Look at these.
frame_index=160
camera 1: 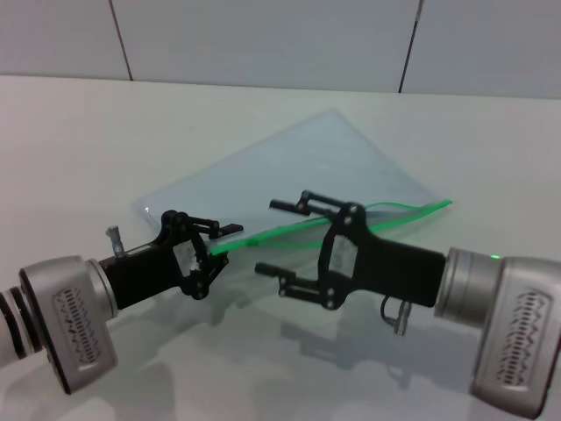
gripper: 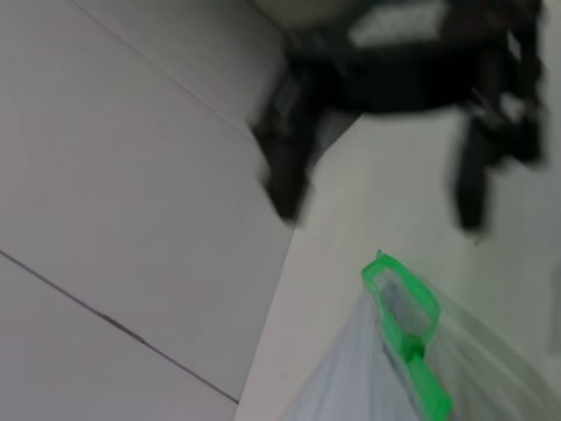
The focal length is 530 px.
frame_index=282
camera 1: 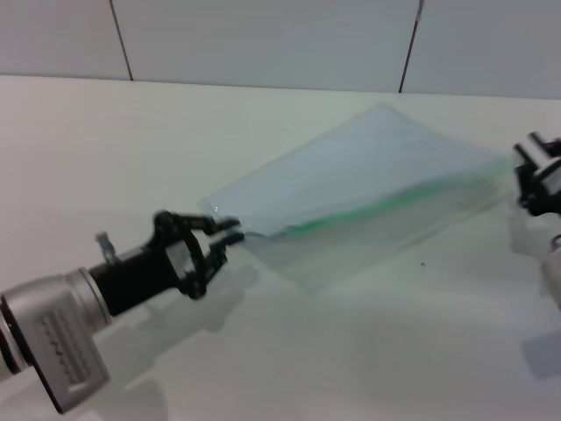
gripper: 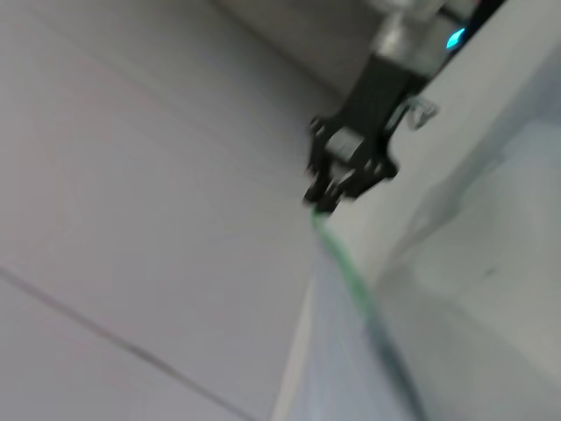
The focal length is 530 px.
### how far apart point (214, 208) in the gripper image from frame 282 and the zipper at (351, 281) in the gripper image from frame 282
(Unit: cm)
I'd say 22.1 centimetres.

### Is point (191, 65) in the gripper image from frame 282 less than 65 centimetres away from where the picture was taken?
no

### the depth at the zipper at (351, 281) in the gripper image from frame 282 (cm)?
Looks like 62.0 centimetres.

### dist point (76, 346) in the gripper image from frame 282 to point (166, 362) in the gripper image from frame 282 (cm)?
Roughly 9.3 centimetres in a straight line.

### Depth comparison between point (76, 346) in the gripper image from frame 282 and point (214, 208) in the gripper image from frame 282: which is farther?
That's point (214, 208) in the gripper image from frame 282.

